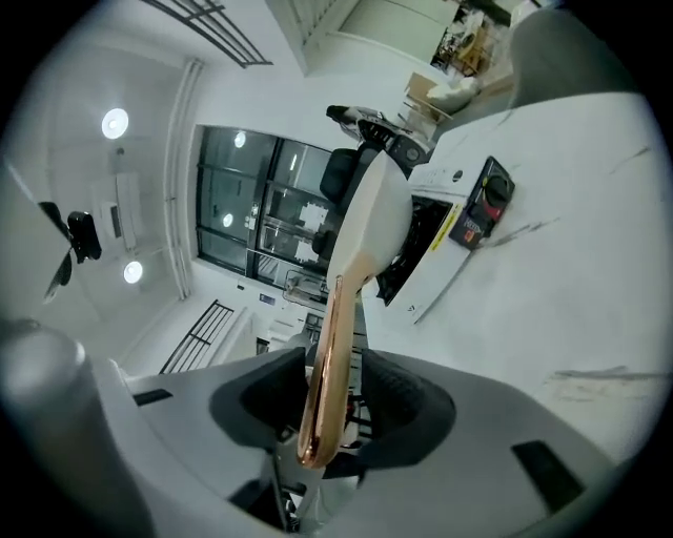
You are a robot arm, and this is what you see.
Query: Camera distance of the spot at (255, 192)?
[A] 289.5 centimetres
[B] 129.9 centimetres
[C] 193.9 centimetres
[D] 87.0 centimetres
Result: A
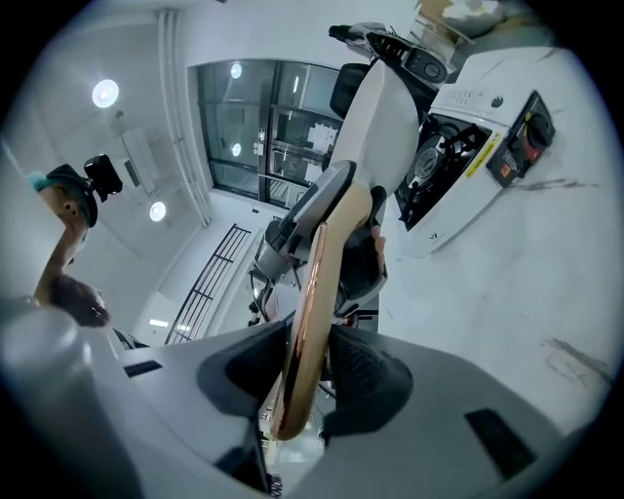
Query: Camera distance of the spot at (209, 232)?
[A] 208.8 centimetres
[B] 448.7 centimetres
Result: B
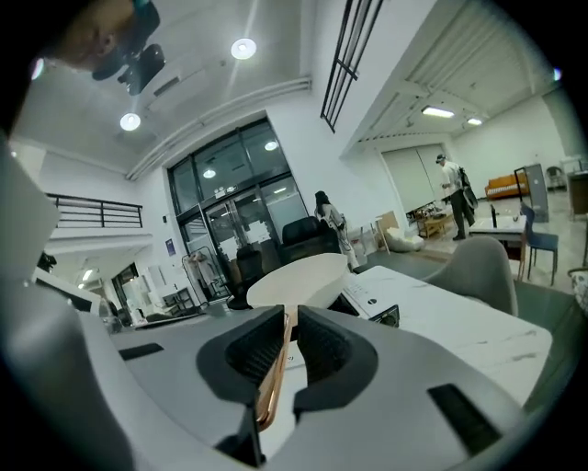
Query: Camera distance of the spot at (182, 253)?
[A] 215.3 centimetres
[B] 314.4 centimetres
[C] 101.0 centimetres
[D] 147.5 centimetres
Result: B
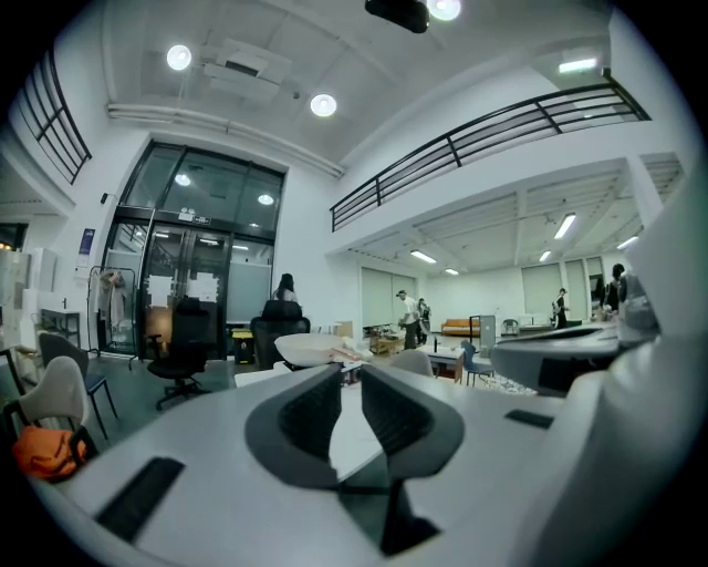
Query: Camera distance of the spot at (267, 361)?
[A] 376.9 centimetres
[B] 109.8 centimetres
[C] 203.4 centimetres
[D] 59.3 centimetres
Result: B
